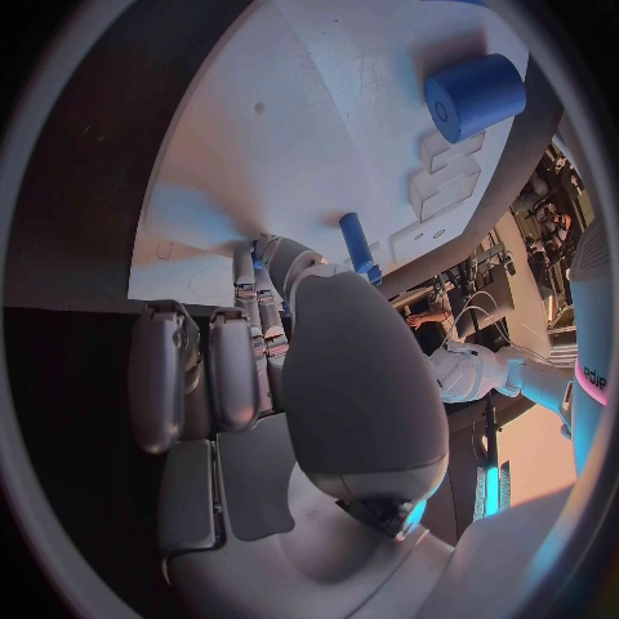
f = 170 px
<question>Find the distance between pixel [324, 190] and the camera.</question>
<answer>Around 11.6 cm</answer>
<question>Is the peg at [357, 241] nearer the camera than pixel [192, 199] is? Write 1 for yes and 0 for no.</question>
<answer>0</answer>
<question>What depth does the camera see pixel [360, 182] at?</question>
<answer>Around 11.6 cm</answer>
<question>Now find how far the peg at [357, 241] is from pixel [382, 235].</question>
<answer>Around 9.7 cm</answer>
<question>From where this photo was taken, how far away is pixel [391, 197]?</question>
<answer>Around 13.8 cm</answer>
